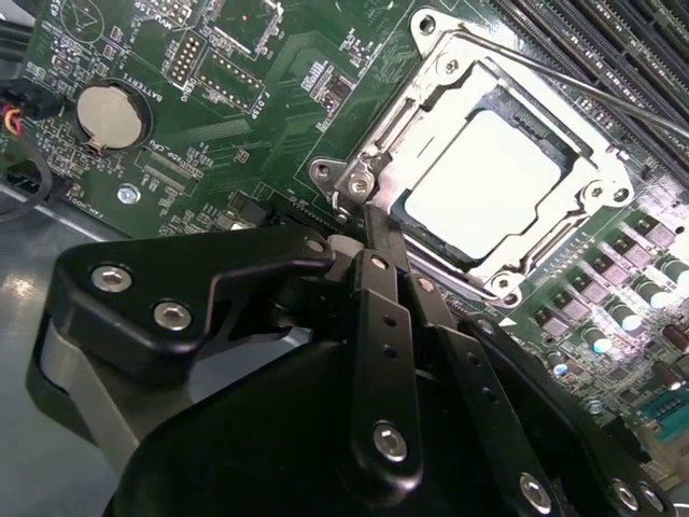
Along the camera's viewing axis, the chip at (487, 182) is 14.7 cm out.
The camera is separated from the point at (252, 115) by 14.3 cm.
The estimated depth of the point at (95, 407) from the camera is 6.7 cm.
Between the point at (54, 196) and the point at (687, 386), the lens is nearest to the point at (54, 196).
